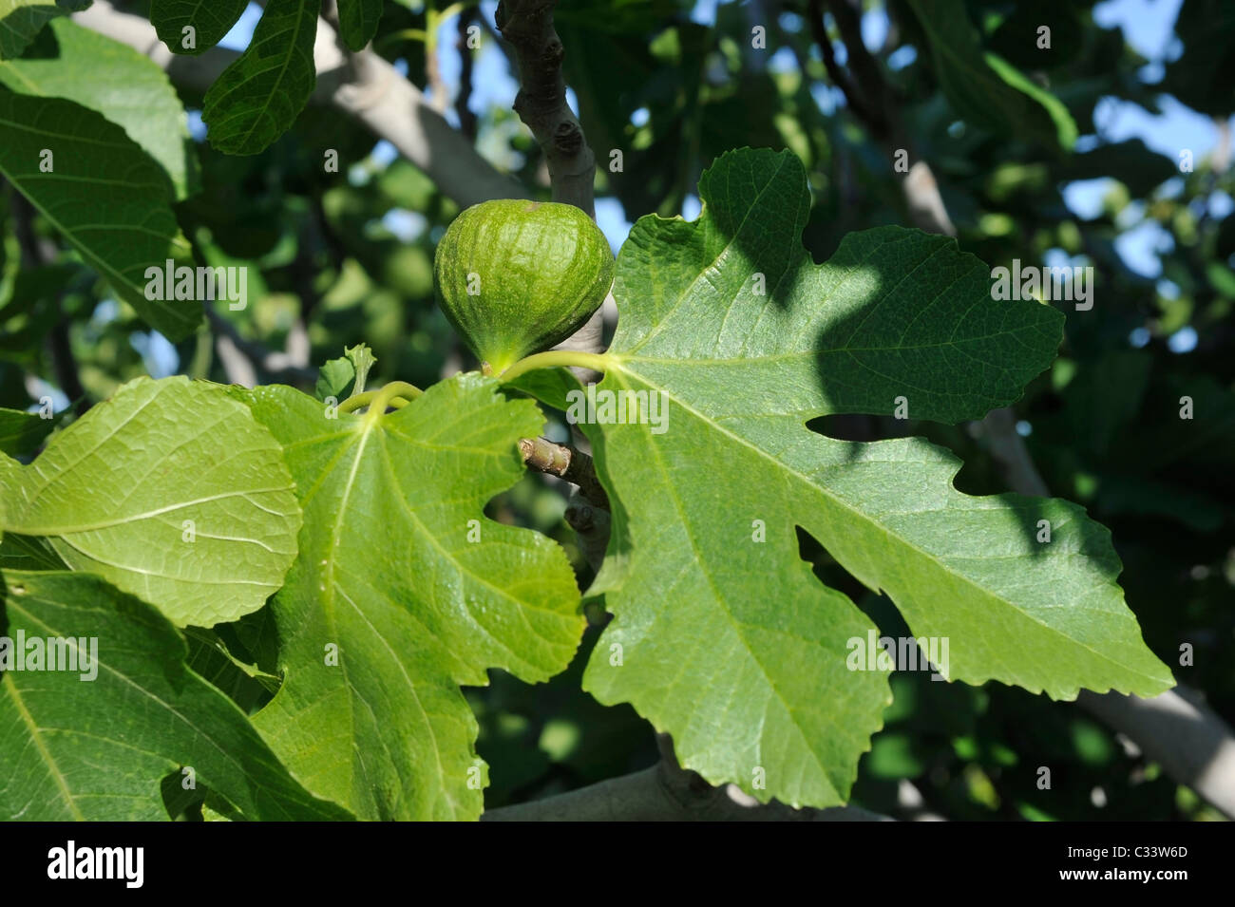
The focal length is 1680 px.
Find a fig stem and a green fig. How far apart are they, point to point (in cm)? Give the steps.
Fig stem: at (559, 361), depth ≈ 39.9 cm
Green fig: at (520, 276), depth ≈ 39.5 cm
Offset in the image plane ≈ 2.2 cm
Depth offset = 39.9 − 39.5 = 0.4 cm
Straight-line distance = √(offset in the image plane² + depth offset²) = √(2.2² + 0.4²) = 2.2 cm
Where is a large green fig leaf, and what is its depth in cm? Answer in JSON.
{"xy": [859, 501], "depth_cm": 40.1}
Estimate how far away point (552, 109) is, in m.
0.43
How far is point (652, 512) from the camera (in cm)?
38.8
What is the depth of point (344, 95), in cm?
57.8
